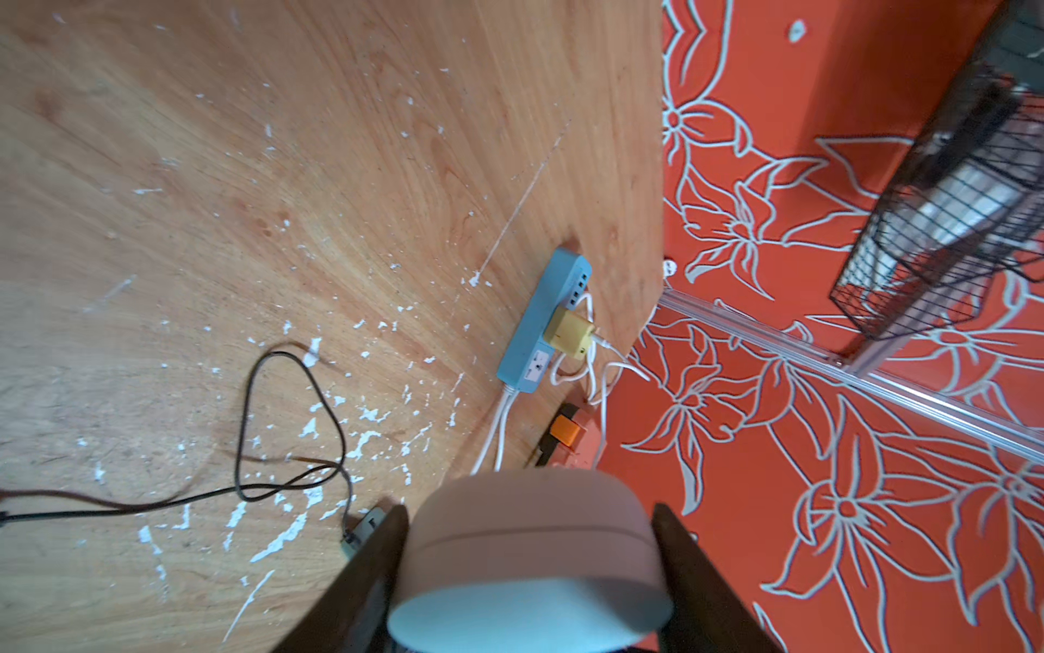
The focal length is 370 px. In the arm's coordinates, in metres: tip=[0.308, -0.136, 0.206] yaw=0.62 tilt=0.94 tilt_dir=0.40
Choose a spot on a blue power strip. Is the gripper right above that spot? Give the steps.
Blue power strip: at (567, 275)
Spot straight below the gripper: (232, 280)
Error right in the picture ~ 0.269 m
Error up in the picture ~ -0.114 m
Picture right, in the arm's axes = (cos(yaw), sin(yaw)) = (cos(0.62), sin(0.62)) = (0.814, 0.581)
Picture up, in the arm's axes = (-sin(yaw), cos(yaw)) = (-0.581, 0.814)
Move = error right * picture right + error up * picture up = 0.269 * (0.814, 0.581) + (-0.114) * (-0.581, 0.814) = (0.285, 0.063) m
Target = tip + move = (0.308, -0.136) + (0.285, 0.063) = (0.593, -0.073) m
Length of the move = sqrt(0.285**2 + 0.063**2) = 0.292 m
Lined up (within 0.02 m)? 0.292 >= 0.02, so no
